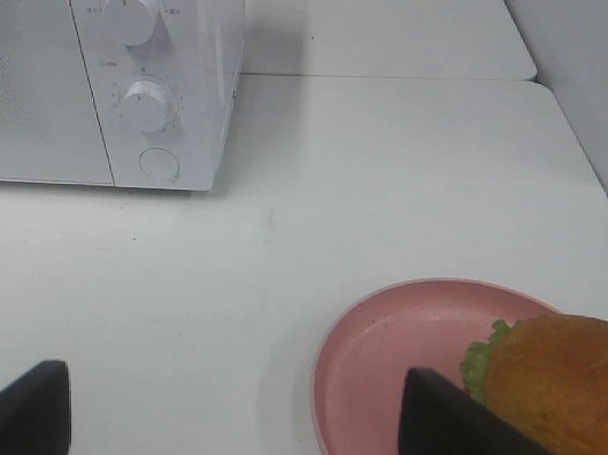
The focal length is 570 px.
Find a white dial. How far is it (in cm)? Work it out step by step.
Location: (131, 17)
Endpoints: (109, 22), (155, 22)
Apparent size = 155 - 109 = 46 px
Real size ≈ 3.2 cm
Depth = focal length * real size / apparent size = 570 * 3.2 / 46 = 39.7 cm
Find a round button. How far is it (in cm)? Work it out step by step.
Location: (160, 166)
Endpoints: (140, 164), (178, 164)
Apparent size = 178 - 140 = 38 px
Real size ≈ 3.4 cm
Depth = focal length * real size / apparent size = 570 * 3.4 / 38 = 51.0 cm
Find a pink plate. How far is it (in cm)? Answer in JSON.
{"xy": [422, 322], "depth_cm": 41.8}
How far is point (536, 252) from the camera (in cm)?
46.4
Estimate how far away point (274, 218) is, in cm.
51.5
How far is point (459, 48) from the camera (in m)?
0.675
